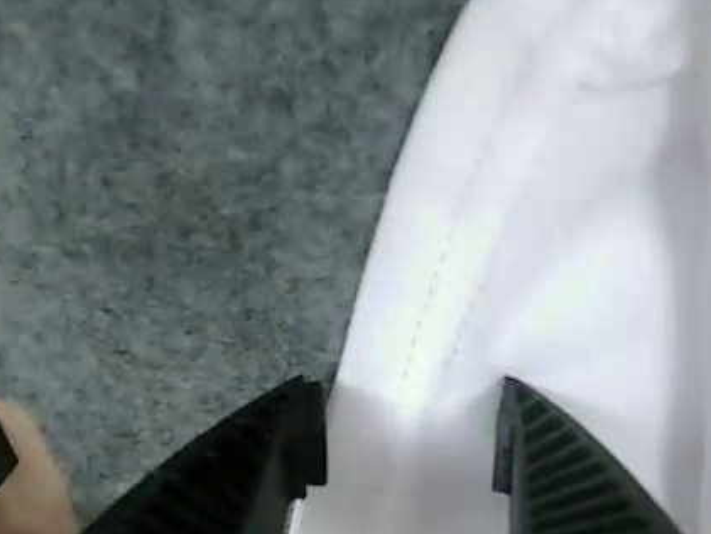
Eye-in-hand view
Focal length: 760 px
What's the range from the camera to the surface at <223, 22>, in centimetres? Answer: 9.5 centimetres.
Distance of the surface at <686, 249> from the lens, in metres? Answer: 0.099 metres.
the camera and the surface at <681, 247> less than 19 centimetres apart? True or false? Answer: True.
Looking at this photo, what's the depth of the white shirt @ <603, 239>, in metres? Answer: 0.100 metres.
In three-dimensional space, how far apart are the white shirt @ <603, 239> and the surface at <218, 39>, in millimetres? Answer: 55 millimetres.
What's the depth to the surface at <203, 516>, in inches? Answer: 3.8 inches.
